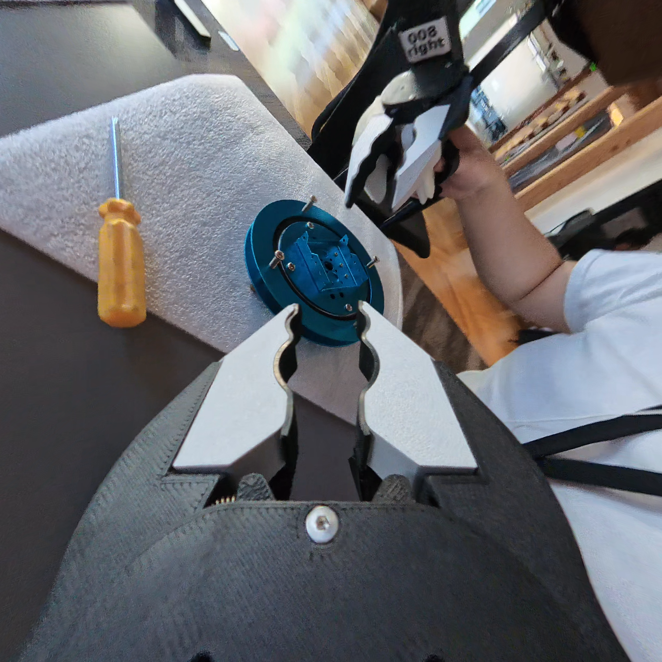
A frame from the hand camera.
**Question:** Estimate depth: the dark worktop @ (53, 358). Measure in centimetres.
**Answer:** 12.0 centimetres.

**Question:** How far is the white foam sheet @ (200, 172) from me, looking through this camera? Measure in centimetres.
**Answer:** 20.8 centimetres.

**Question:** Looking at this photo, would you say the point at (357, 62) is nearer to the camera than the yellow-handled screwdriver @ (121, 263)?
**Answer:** No.

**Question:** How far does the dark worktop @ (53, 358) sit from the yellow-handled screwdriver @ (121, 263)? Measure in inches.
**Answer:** 2.0 inches.

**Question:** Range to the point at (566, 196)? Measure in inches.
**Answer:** 162.4 inches.

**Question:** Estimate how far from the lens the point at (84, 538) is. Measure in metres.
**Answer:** 0.052 metres.

